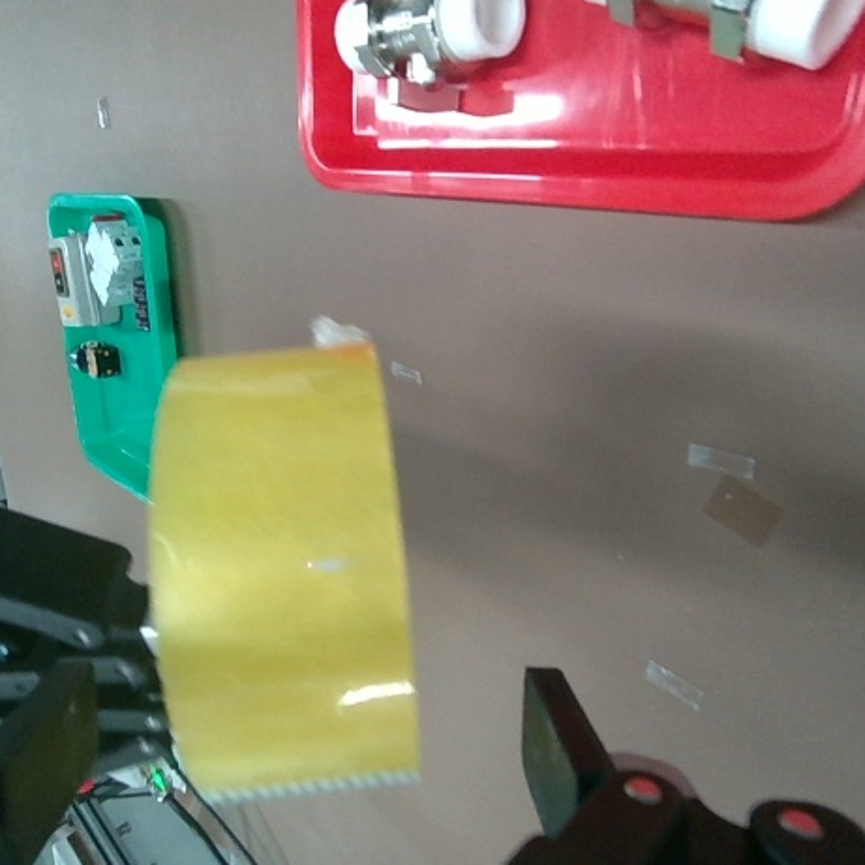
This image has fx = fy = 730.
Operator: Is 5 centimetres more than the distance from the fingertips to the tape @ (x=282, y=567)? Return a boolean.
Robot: True
